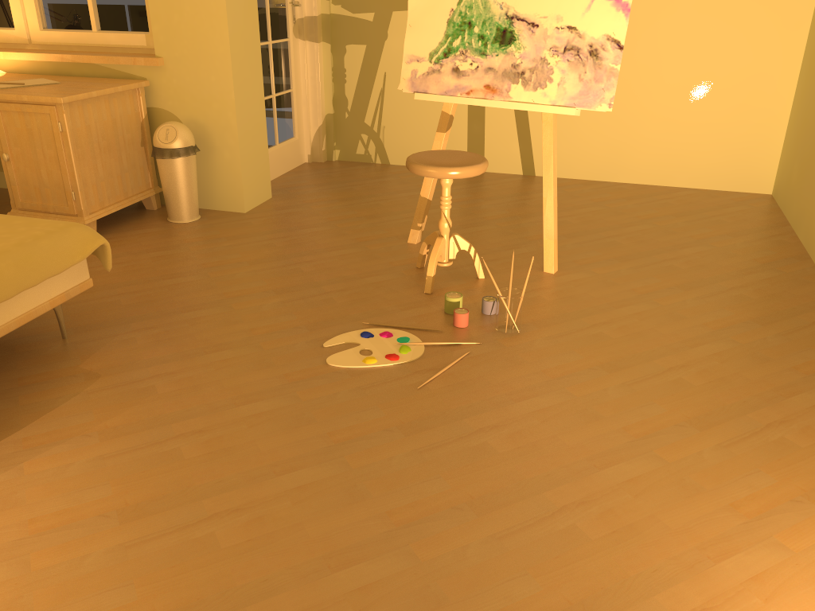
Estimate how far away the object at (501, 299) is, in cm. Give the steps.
Edge pixels: (481, 256), (516, 332)
True span ≈ 32.0 cm
Span in the image = √((516 - 481)² + (332 - 256)²) = 84 px
Focal length ≈ 710 px
Distance = focal length × true span / span in the image = 710 × 32.0 / 84 = 270.5 cm
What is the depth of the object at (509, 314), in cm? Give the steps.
Edge pixels: (509, 290), (520, 332)
True span ≈ 16.9 cm
Span in the image = √((520 - 509)² + (332 - 290)²) = 43 px
Distance = focal length × true span / span in the image = 710 × 16.9 / 43 = 279.0 cm
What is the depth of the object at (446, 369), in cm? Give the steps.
Edge pixels: (418, 388), (469, 351)
True span ≈ 22.1 cm
Span in the image = √((469 - 418)² + (388 - 351)²) = 63 px
Distance = focal length × true span / span in the image = 710 × 22.1 / 63 = 249.1 cm
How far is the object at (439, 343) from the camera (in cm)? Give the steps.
Edge pixels: (408, 343), (479, 343)
True span ≈ 26.3 cm
Span in the image = 479 - 408 = 71 px
Distance = focal length × true span / span in the image = 710 × 26.3 / 71 = 263.0 cm
